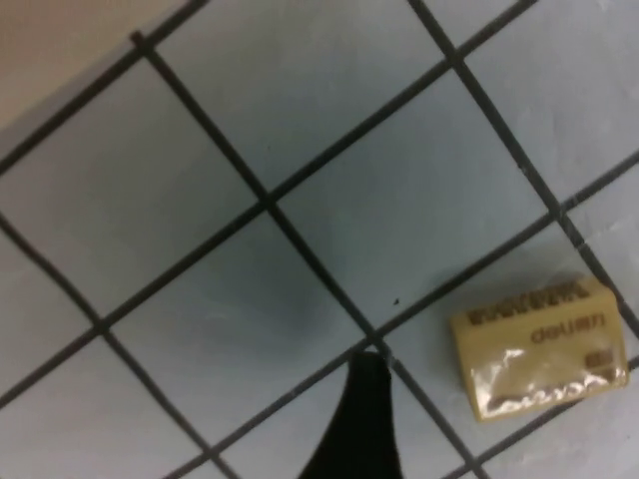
Q1. Camera distance of the surface at x=460, y=19, in millimetres? Leave out the unit.
A1. 155

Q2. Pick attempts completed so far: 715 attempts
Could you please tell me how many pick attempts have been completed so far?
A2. So far, 715 pick attempts have been completed.

Q3. So how far away from us is the eraser at x=539, y=347 in this picture, in millimetres? Leave out the unit.
A3. 160

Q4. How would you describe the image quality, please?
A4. Dim and slightly blurry

Q5. The surface at x=195, y=282 is how far from the camera, in millimetres? Leave out the unit.
A5. 170

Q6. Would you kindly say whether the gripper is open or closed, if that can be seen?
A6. Can't tell clearly from this view

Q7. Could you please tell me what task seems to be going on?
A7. Possibly reaching for a small item

Q8. Give me the range from the camera to the surface at x=529, y=449. Give it in millimetres. Leave out the unit.
A8. 184

